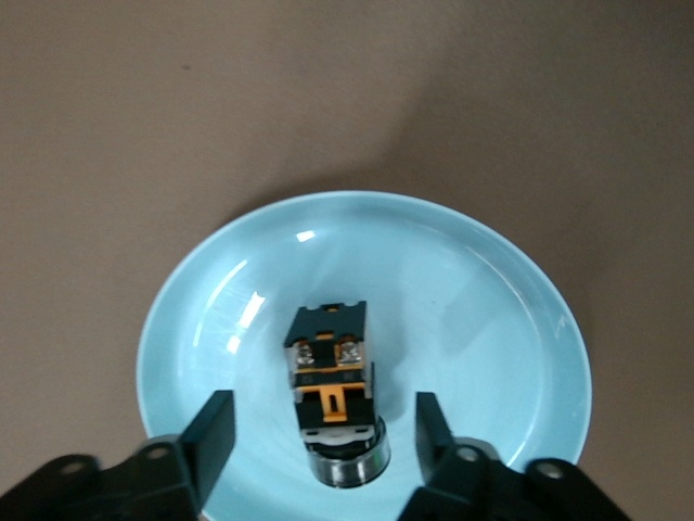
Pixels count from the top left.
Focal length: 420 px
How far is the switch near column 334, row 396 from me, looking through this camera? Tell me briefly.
Roughly 14.6 cm from the viewpoint.
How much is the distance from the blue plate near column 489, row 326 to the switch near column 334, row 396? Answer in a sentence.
I get 6.9 cm.
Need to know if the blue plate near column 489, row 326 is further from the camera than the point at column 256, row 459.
No.
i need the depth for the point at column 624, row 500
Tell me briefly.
Close to 20.3 cm.
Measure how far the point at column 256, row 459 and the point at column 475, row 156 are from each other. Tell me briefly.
Around 16.7 cm, point to point.
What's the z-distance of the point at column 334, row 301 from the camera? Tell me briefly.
17.1 cm, roughly.
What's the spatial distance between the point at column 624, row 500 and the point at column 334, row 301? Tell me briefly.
17.4 cm or so.
